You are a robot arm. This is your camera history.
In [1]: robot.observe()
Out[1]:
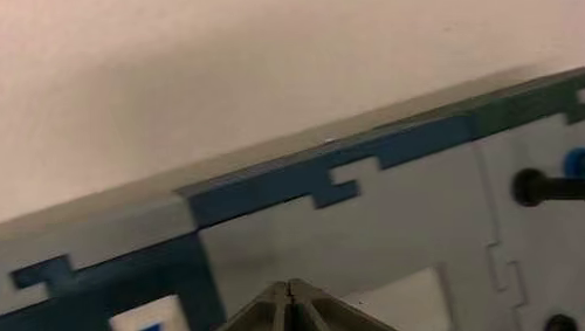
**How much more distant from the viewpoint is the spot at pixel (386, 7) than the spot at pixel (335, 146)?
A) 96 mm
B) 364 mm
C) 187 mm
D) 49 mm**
A

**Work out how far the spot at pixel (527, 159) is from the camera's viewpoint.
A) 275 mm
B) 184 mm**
B

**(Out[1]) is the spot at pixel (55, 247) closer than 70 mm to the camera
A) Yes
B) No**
B

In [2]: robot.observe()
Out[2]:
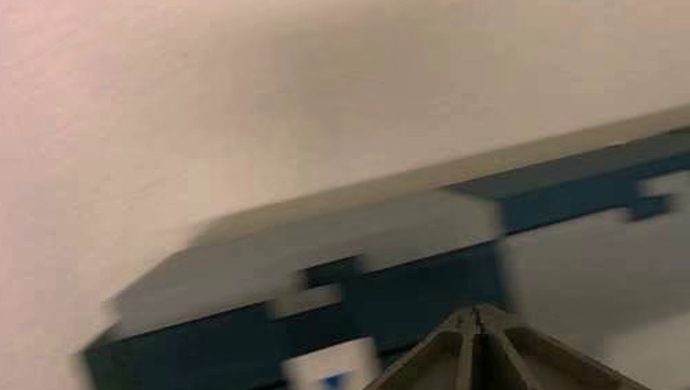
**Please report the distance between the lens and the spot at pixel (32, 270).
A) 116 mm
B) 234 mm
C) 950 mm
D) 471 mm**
B

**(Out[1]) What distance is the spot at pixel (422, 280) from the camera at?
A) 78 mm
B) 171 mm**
B

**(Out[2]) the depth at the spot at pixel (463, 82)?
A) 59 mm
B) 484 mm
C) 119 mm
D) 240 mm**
D

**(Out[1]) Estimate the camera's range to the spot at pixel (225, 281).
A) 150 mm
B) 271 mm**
A

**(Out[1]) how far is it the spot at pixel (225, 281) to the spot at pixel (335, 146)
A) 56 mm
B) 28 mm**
A

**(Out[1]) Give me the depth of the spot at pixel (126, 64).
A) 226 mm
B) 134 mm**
A

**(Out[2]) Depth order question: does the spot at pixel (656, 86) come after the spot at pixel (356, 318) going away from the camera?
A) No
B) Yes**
B

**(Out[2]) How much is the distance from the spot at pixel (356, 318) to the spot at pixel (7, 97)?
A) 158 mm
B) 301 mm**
A

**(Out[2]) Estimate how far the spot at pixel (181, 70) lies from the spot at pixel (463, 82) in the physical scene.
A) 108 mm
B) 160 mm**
A

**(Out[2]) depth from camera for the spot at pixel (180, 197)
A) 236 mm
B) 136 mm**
A

